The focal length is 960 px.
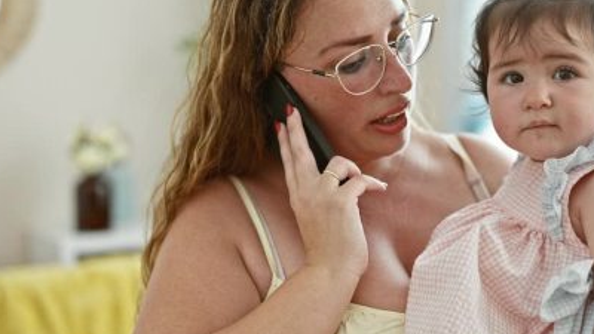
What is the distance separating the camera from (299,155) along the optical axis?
4.63 ft

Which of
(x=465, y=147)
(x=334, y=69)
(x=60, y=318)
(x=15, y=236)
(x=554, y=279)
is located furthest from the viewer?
(x=15, y=236)

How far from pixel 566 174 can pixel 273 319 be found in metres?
0.42

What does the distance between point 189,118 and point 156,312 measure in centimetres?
35

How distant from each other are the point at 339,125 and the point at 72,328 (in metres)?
2.27

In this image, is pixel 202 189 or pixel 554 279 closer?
pixel 554 279

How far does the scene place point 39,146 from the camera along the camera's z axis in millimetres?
4288

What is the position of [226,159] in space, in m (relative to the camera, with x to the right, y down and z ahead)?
(-0.11, -0.01, 1.48)

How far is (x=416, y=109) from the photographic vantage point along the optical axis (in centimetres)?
184

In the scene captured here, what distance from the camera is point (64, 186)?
4.39 metres

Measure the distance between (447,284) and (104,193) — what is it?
10.1 feet

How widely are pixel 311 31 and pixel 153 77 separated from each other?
3.30m

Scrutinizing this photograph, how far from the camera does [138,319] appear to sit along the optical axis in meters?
1.35

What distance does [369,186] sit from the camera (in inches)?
54.8

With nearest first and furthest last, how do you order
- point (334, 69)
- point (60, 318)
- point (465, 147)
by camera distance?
1. point (334, 69)
2. point (465, 147)
3. point (60, 318)

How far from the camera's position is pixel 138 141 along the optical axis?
15.2 feet

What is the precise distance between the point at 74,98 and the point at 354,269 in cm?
329

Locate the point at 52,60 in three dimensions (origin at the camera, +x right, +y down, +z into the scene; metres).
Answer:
(-1.08, -0.47, 4.32)

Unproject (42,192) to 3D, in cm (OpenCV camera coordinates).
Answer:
(-113, 11, 431)

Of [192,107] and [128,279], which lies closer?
[192,107]

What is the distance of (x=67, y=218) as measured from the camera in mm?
4408

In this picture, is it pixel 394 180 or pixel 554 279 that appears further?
pixel 394 180

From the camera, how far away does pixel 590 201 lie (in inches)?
45.5
